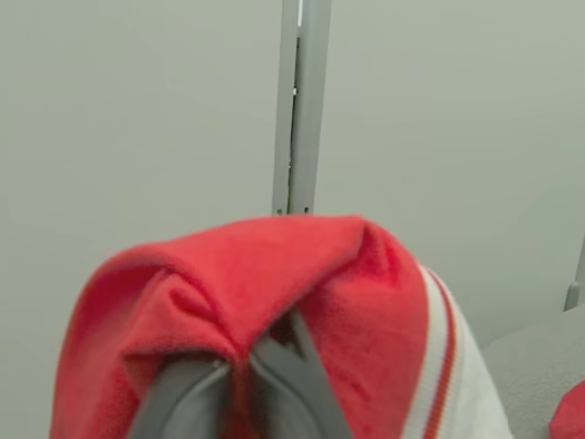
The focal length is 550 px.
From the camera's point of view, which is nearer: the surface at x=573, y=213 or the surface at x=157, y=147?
The surface at x=157, y=147
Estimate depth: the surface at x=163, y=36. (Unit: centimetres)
Around 61 centimetres
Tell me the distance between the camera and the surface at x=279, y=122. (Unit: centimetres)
Around 75 centimetres
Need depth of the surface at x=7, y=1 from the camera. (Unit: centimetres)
Around 49 centimetres
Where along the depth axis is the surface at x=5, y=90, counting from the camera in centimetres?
Around 51 centimetres
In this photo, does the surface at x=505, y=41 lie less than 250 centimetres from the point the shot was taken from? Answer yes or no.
Yes
